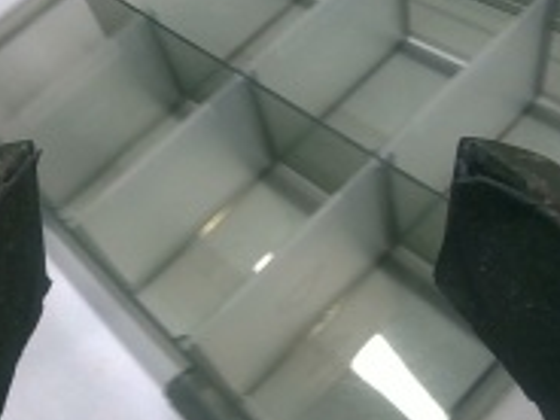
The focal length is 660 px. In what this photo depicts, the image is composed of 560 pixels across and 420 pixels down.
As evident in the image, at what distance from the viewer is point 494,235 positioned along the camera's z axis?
92 mm

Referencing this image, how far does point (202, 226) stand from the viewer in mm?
205

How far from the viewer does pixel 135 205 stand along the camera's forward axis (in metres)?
0.178

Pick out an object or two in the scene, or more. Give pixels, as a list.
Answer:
- box (345, 123)

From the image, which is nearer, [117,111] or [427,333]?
[427,333]

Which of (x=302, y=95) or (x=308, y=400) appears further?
(x=302, y=95)

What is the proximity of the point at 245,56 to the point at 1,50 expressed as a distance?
0.088 meters

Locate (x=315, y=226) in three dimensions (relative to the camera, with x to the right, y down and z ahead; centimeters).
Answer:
(0.7, 0.4, 15.3)

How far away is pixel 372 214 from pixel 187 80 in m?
0.089

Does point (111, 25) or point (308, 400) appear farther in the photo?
point (111, 25)

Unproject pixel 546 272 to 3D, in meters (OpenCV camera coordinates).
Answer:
(0.031, 0.007, 0.084)

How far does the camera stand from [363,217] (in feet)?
0.546

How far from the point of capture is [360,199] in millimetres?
161

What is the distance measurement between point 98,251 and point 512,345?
114 millimetres

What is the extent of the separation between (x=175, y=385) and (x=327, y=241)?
4.9cm

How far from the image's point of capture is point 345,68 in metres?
0.215

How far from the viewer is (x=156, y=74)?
221 millimetres

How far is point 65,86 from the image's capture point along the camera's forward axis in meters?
0.198
